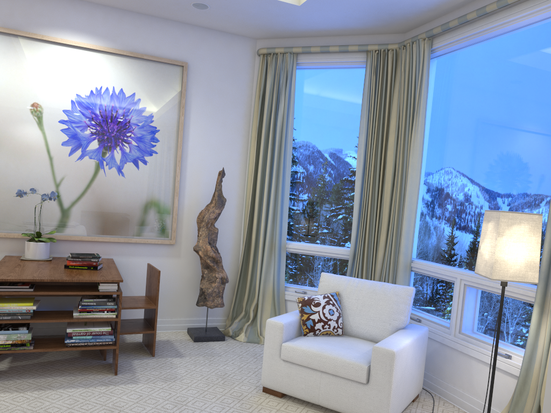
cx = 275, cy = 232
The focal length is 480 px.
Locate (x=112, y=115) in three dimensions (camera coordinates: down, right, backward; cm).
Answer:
(-89, -125, -364)

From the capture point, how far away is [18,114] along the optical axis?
3398 mm

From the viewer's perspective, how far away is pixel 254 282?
13.3ft

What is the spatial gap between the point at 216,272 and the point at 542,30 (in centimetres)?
268

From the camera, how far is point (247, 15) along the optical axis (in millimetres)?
3509

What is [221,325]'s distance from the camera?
414cm

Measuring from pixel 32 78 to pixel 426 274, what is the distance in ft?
10.2

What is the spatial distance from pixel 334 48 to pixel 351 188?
3.60 ft

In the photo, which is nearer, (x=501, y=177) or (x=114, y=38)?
(x=501, y=177)

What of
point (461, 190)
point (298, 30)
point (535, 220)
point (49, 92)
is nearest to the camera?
point (535, 220)

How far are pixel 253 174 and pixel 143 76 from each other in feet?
3.76

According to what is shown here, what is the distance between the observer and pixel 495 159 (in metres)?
2.86

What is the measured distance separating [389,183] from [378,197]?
155 mm

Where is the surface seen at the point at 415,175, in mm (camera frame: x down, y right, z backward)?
(-402, 987, -3355)

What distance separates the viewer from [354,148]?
3.84 metres

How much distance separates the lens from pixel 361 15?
333 centimetres

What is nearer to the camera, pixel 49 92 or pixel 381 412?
pixel 381 412

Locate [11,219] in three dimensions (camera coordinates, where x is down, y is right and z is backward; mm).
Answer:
(-90, -1908, -3445)

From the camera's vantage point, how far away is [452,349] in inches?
118

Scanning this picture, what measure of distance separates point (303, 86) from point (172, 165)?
1.27 m

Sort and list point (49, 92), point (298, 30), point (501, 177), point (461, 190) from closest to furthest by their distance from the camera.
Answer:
1. point (501, 177)
2. point (461, 190)
3. point (49, 92)
4. point (298, 30)

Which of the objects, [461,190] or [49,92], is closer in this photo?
[461,190]

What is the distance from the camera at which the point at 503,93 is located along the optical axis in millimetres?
2830
